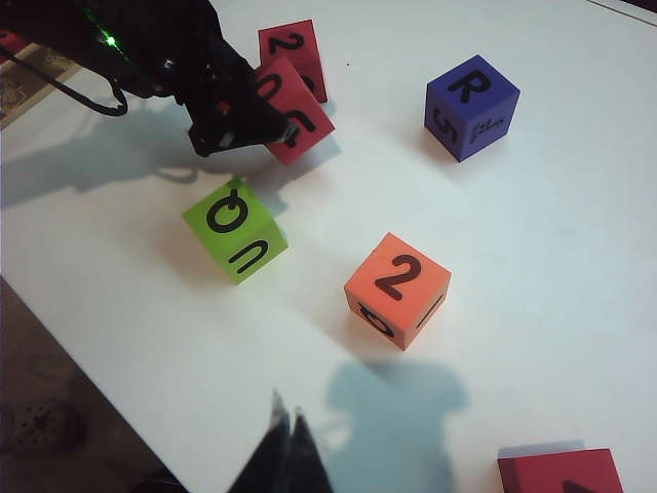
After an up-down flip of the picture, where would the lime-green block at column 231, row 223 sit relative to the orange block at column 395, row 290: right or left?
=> left
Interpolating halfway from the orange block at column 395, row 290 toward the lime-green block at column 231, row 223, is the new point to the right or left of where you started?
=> left
